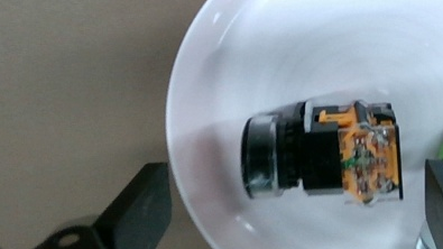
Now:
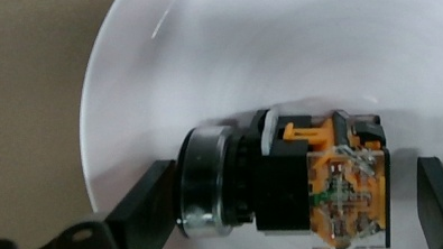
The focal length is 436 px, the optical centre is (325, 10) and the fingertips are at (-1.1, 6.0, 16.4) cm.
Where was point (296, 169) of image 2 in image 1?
[330, 142]
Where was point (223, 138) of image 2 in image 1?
[274, 124]
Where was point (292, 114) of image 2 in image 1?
[323, 105]
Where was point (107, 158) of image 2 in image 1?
[185, 142]
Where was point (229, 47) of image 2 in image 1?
[272, 57]
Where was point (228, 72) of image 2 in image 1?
[272, 75]
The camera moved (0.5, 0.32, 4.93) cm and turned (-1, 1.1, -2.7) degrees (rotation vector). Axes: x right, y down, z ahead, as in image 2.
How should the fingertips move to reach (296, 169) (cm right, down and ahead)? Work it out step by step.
Same point in image 1: (330, 142)
Lens distortion: small
Corrected for the turn = (330, 142) rotated by (1, -1.1, 2.7) degrees = (316, 134)
Parallax in y = 134 - 169 = -35 px
Pixels from centre = 134 - 10 = 124 px
Depth = (focal length × move down - pixels from centre × move ahead) / parallax = (436 × 0.32 - 124 × 4.93) / (-35) = (139.52 - 611.32) / (-35) = -471.8 / (-35) = 13.5 cm
Right of the camera = (x - centre x) × depth / focal length = (296 - 325) × 13.5 / 436 = -0.9 cm
Down from the camera = (y - centre y) × depth / focal length = (169 - 10) × 13.5 / 436 = 4.9 cm
Offset = (right, down, depth) - fingertips = (-0.9, 4.9, 13.5) - (-1.1, 6.0, 16.4) = (0.2, -1.1, -2.9) cm
Between the fingers? maybe
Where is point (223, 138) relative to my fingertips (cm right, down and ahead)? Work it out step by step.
Same point in image 1: (274, 124)
Lens distortion: small
Corrected for the turn = (274, 124) rotated by (1, -1.1, 2.7) degrees = (261, 113)
Parallax in x = 261 - 223 = 38 px
Pixels from centre = 261 - 325 = -64 px
Depth = (focal length × move right - pixels from centre × move ahead) / parallax = (436 × 0.5 - (-64) × 4.93) / 38 = (218 - (-315.52)) / 38 = 533.52 / 38 = 14.0 cm
Right of the camera = (x - centre x) × depth / focal length = (223 - 325) × 14.0 / 436 = -3.3 cm
Down from the camera = (y - centre y) × depth / focal length = (138 - 10) × 14.0 / 436 = 4.1 cm
Offset = (right, down, depth) - fingertips = (-3.3, 4.1, 14.0) - (-1.1, 6.0, 16.4) = (-2.2, -1.9, -2.4) cm
Between the fingers? no
